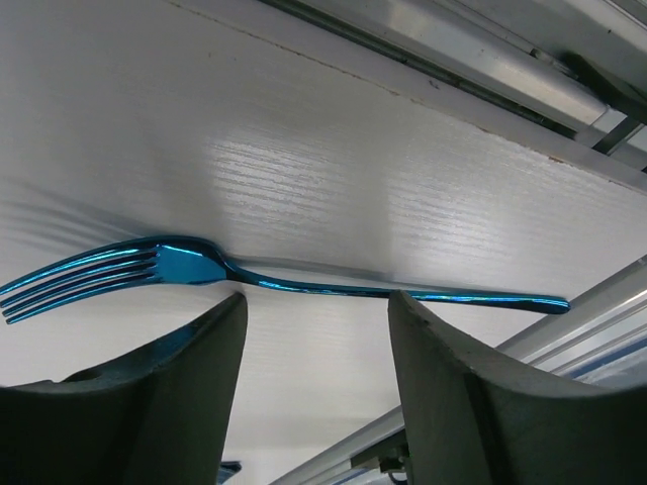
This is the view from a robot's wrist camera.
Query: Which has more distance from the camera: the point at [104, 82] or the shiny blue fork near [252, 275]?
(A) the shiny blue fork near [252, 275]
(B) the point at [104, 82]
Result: (A) the shiny blue fork near [252, 275]
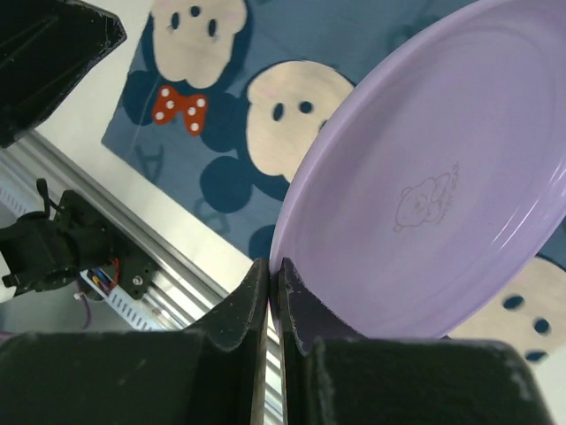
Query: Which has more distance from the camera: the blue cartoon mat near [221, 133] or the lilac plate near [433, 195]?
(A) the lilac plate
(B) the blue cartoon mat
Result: (B) the blue cartoon mat
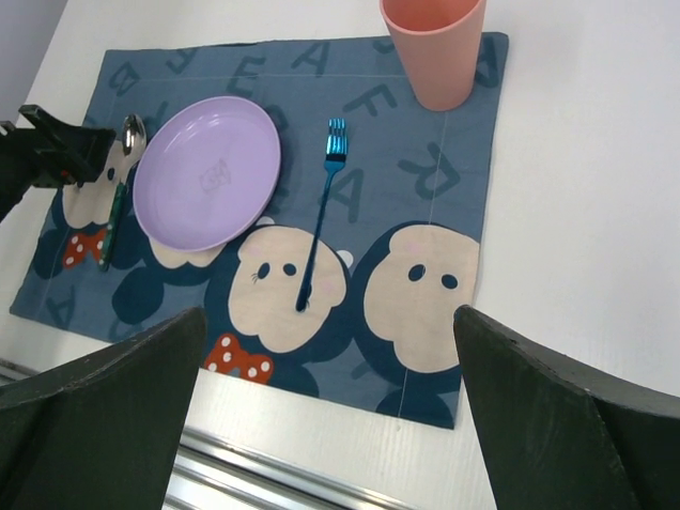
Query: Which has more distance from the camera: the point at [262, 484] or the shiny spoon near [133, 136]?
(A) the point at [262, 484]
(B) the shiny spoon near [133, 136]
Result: (B) the shiny spoon near [133, 136]
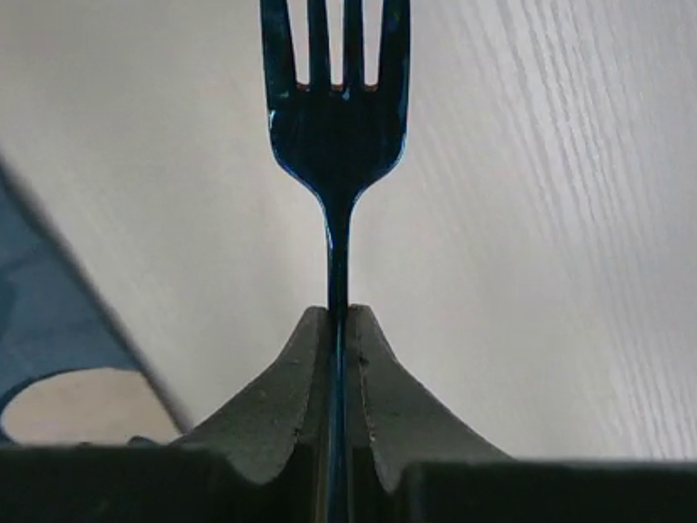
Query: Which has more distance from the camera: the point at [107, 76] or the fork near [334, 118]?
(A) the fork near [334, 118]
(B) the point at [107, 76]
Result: (B) the point at [107, 76]
